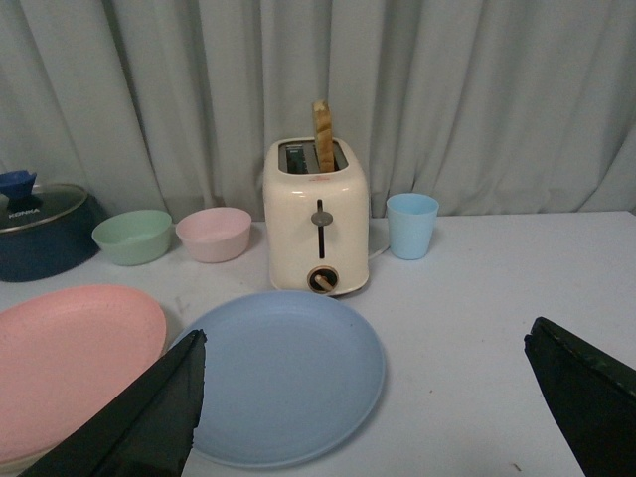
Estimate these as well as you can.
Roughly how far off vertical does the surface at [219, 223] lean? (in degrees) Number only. 28
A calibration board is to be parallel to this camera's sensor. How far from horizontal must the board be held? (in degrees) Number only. 61
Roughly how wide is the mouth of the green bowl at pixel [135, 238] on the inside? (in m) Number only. 0.11
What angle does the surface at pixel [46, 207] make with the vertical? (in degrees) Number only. 82
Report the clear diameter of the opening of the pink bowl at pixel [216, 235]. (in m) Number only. 0.11
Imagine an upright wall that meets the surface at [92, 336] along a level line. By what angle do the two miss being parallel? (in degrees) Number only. 88
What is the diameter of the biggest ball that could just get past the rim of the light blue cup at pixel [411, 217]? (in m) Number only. 0.07
